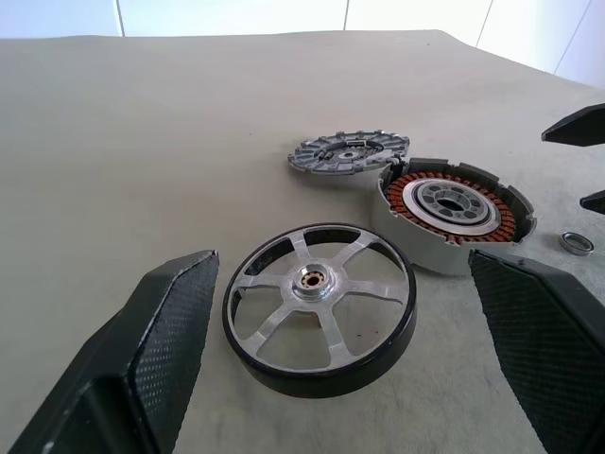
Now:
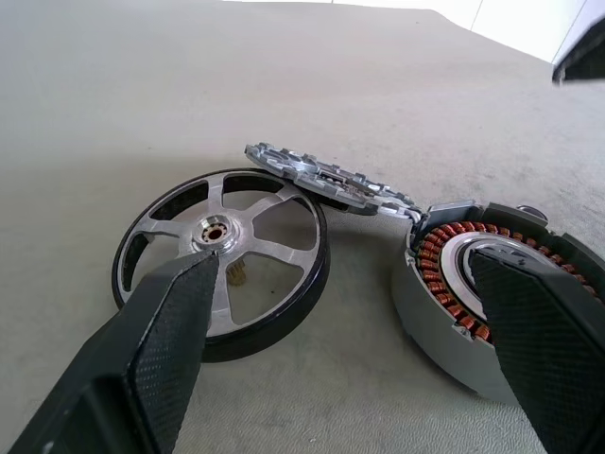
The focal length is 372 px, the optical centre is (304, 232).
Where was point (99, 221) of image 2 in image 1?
hidden
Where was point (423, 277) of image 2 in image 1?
hidden
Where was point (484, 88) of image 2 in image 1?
[505, 110]
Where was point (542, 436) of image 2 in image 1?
on the gripper
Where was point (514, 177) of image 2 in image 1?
[553, 202]
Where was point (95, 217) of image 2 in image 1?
hidden
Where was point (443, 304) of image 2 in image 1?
hidden
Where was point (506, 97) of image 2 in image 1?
[528, 119]
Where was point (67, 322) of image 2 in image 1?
hidden
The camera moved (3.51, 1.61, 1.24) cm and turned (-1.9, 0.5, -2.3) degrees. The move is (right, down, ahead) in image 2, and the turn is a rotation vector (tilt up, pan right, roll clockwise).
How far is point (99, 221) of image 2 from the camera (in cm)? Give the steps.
Same point in image 1: hidden, so can't triangulate
Depth by eye ~ 17.3 cm
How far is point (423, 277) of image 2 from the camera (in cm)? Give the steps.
Same point in image 1: hidden, so can't triangulate
Depth by eye ~ 14.2 cm
